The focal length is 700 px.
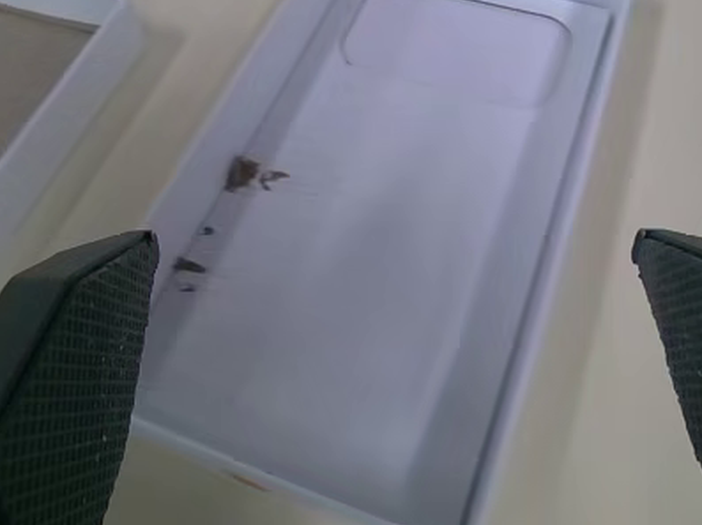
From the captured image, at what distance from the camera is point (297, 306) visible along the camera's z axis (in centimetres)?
20.5

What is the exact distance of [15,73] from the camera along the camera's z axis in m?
0.259

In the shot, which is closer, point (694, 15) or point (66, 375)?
point (66, 375)

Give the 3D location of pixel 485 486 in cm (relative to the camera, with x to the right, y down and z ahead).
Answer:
(3.2, 5.3, 17.0)

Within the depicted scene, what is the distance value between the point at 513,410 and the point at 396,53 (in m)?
0.140

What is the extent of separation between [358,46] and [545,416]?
14.9 centimetres

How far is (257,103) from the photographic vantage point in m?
0.237

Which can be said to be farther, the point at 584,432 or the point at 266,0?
the point at 266,0

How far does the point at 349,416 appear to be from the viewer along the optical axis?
0.188m

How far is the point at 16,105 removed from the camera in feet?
0.822

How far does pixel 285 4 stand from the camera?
24.2cm

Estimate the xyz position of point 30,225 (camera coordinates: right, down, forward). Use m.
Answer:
(-0.103, -0.012, 0.221)

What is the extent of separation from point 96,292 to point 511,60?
20.4cm

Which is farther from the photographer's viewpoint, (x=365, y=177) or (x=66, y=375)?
(x=365, y=177)

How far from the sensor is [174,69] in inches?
10.10

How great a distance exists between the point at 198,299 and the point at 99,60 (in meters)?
0.093

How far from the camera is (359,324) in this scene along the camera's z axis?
20.1 cm

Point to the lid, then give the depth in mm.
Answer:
(418,262), 209 mm
